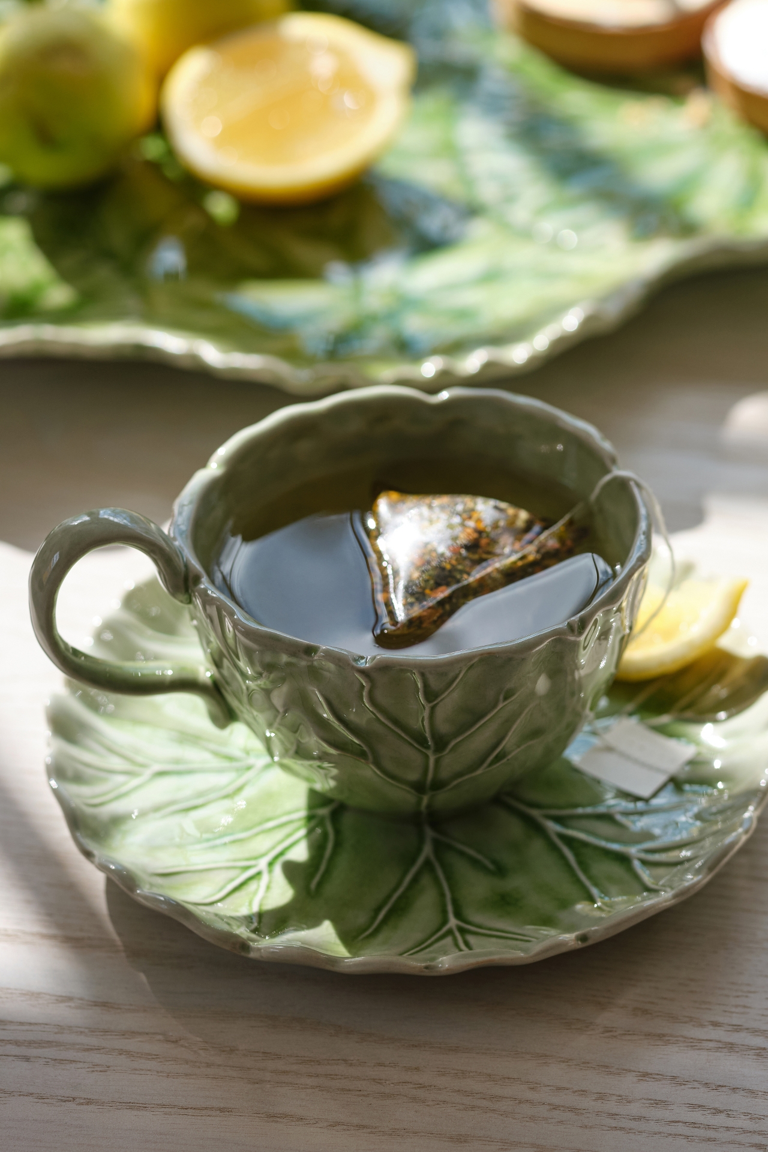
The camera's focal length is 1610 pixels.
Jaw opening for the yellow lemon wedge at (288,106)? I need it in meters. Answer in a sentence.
A grasp on the yellow lemon wedge at (288,106) requires a jaw opening of about 0.057 meters.
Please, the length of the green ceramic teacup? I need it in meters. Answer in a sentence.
Along its longest axis, the green ceramic teacup measures 0.111 meters.
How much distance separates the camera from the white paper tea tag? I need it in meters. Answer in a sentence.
Measured from the camera, the white paper tea tag is 0.323 meters away.
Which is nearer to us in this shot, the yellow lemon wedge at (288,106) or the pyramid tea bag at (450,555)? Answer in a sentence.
Of the yellow lemon wedge at (288,106) and the pyramid tea bag at (450,555), the shallower in depth is the pyramid tea bag.
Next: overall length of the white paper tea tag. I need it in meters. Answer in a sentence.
From one end to the other, the white paper tea tag is roughly 0.025 meters.
